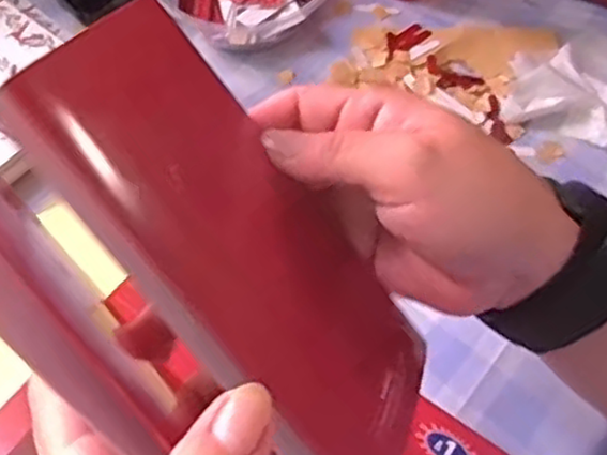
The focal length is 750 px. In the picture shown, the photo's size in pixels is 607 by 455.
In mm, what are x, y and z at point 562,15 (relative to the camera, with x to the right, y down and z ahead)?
(165, -137, 475)

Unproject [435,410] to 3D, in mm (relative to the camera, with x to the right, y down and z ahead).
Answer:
(58, 80, 356)

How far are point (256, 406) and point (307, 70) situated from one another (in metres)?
0.30

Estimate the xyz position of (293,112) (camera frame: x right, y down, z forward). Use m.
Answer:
(-0.004, -0.045, 0.286)

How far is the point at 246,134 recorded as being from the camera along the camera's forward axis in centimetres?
27.7

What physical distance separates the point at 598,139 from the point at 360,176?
0.22 m

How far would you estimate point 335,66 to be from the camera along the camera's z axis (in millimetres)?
458

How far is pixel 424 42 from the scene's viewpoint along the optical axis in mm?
458

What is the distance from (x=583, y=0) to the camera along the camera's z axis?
1.569ft

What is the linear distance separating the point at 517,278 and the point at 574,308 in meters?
0.03

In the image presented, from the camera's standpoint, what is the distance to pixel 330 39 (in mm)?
470

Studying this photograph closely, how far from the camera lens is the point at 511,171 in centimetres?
26.8

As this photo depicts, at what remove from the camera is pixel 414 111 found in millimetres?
276

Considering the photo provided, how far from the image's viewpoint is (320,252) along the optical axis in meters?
0.28

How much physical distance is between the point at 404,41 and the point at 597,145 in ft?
0.42

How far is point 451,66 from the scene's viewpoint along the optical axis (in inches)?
17.81
